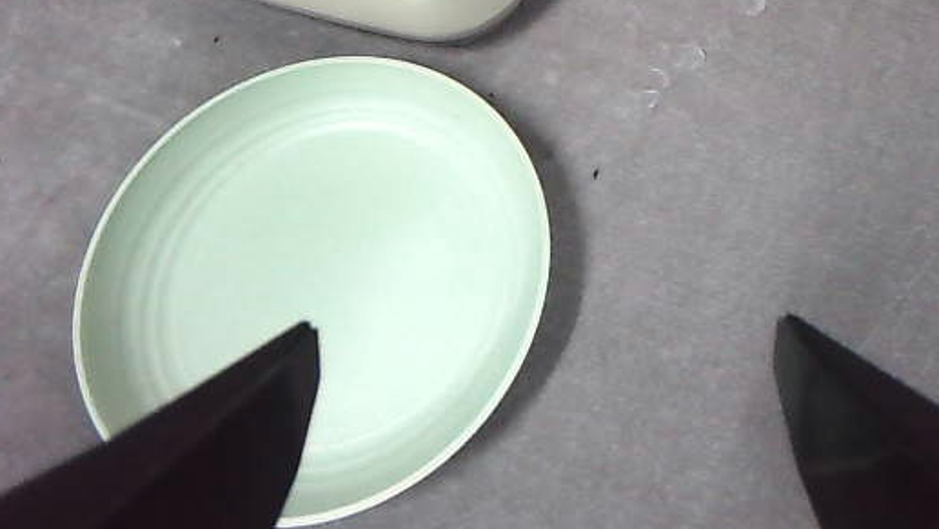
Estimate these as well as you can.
(1) What's the along-axis gap between the gripper tips and the plate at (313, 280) (mm)? No need to be exact. Number only.
Solution: 210
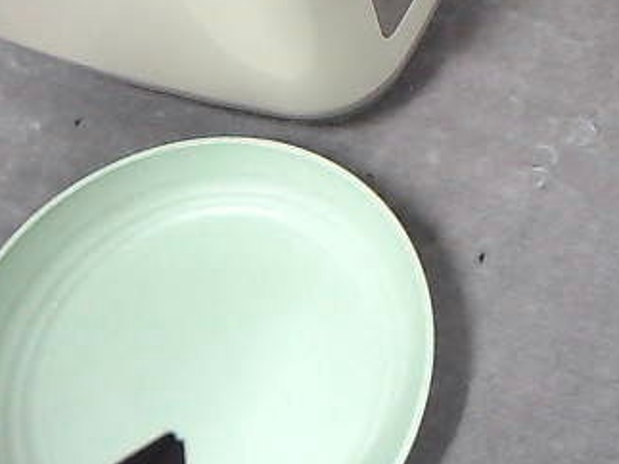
(2) What's the along-axis gap between the gripper tips and the plate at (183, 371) (mm)? No need to be exact. Number only.
Solution: 213
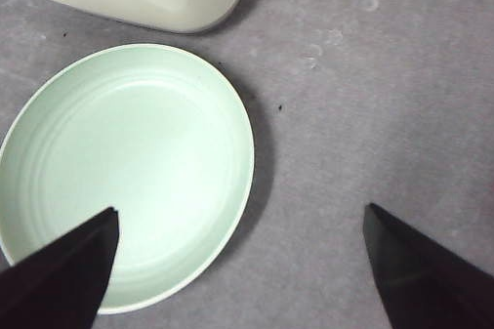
(3) What's the along-axis gap between the gripper tips and the mint-green plate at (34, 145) (mm)? No need to be exact. Number only.
Solution: 218
